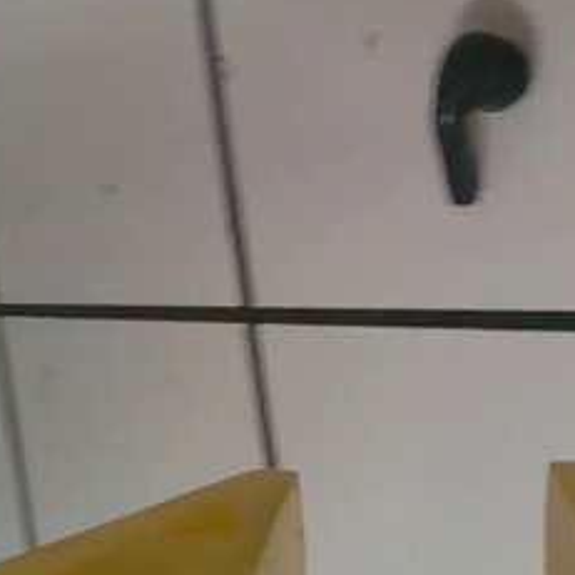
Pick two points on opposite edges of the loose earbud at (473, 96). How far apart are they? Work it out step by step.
True span ≈ 2.5 cm
Opposite edges: (443, 162), (501, 38)
Span in the image = √((501 - 443)² + (162 - 38)²) = 137 px
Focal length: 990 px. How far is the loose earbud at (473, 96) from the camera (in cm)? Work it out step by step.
Depth = focal length · true span / span in the image = 990 · 2.5 / 137 = 18.1 cm
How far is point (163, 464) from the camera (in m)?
0.247
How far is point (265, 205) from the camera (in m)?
0.217
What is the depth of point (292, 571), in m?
0.086
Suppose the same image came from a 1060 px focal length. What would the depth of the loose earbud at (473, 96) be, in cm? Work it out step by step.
Depth = focal length · true span / span in the image = 1060 · 2.5 / 137 = 19.3 cm
